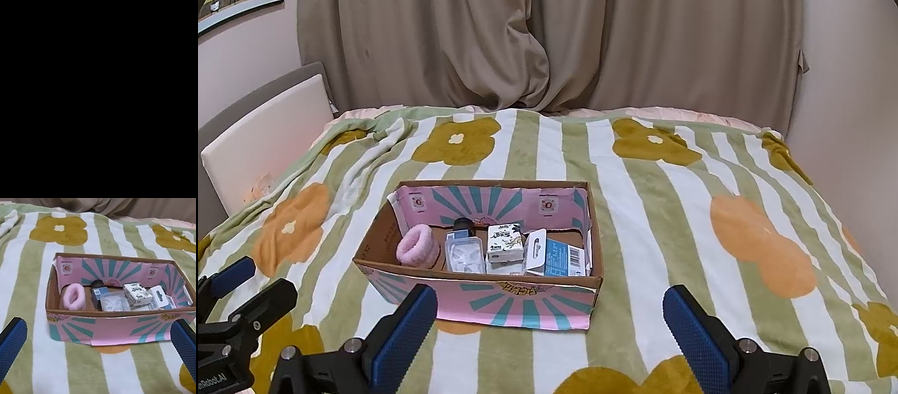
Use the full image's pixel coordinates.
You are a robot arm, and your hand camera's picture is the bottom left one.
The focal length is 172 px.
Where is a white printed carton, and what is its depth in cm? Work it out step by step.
Location: (137, 293)
Edges: (127, 299), (146, 289)
Span in the image = √((146 - 127)² + (299 - 289)²) = 21 px
Real span ≈ 5.0 cm
Depth = focal length · real span / span in the image = 172 · 5.0 / 21 = 41.0 cm
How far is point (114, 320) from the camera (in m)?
0.289
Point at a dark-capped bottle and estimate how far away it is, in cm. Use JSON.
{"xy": [98, 285], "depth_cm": 42.8}
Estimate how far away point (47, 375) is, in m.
0.267
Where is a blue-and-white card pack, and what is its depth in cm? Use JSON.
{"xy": [163, 298], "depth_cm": 36.8}
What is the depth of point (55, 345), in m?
0.320
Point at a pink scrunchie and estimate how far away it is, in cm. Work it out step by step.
Location: (73, 297)
Edges: (61, 296), (85, 296)
Span in the image = 85 - 61 = 24 px
Real span ≈ 5.1 cm
Depth = focal length · real span / span in the image = 172 · 5.1 / 24 = 36.5 cm
